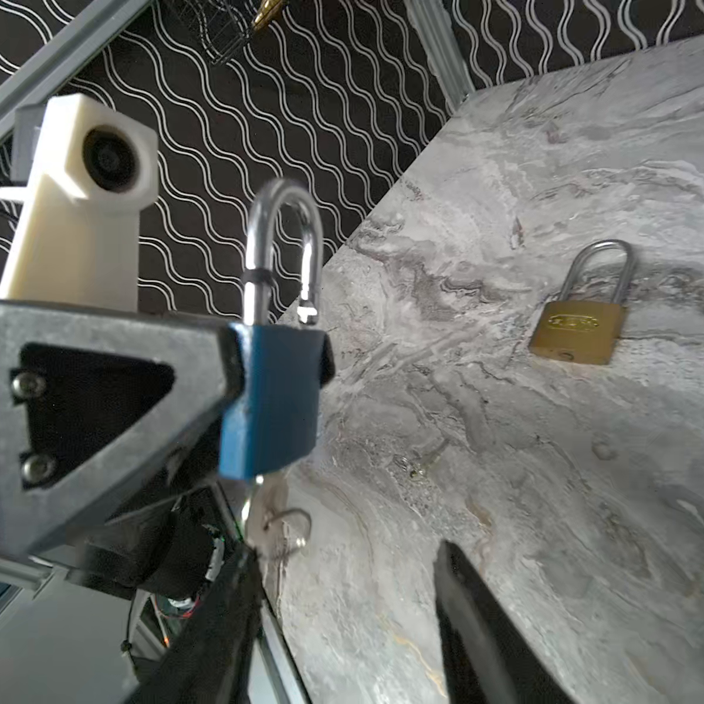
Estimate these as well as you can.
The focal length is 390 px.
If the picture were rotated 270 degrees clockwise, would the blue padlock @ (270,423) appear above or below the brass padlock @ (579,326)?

below

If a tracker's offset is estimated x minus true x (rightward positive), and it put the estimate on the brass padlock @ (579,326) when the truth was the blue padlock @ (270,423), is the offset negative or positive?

positive

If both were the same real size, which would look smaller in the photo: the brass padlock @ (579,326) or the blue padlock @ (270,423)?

the brass padlock

